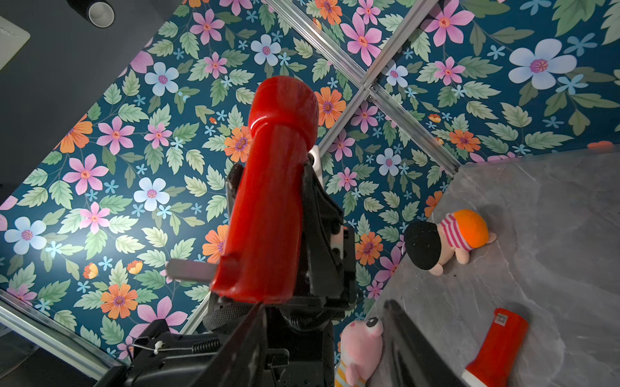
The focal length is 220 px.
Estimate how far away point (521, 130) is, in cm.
46.7
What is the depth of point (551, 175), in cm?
42.4
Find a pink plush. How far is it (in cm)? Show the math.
Location: (360, 339)
Opposite edges: (341, 348), (381, 353)
Size in pixels = √((381 - 341)² + (353 - 348)²) = 40 px
Physical size ≈ 9.0 cm
Depth = focal length × physical size / size in pixels = 220 × 9.0 / 40 = 49.5 cm
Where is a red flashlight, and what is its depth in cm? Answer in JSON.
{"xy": [257, 269], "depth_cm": 9.3}
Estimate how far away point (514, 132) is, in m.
0.480
